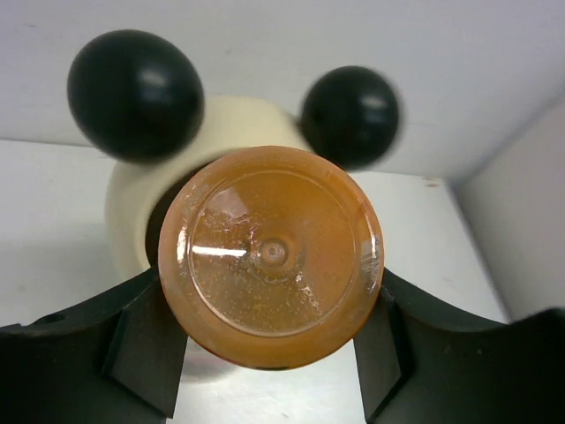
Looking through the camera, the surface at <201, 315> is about 96 mm away.
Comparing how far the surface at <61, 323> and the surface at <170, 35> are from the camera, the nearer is the surface at <61, 323>.
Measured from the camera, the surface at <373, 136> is 225 mm away.
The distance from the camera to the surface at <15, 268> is 449 mm.
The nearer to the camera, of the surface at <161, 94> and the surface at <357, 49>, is the surface at <161, 94>.
